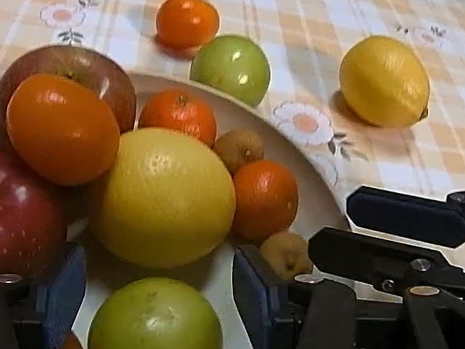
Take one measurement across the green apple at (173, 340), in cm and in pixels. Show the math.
Real size ≈ 4.2 cm
Opposite edges: (87, 340), (223, 340)
Apparent size = 223 - 87 = 136 px
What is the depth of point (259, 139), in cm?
25.8
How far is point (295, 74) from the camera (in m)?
0.354
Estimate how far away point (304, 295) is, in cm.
10.8
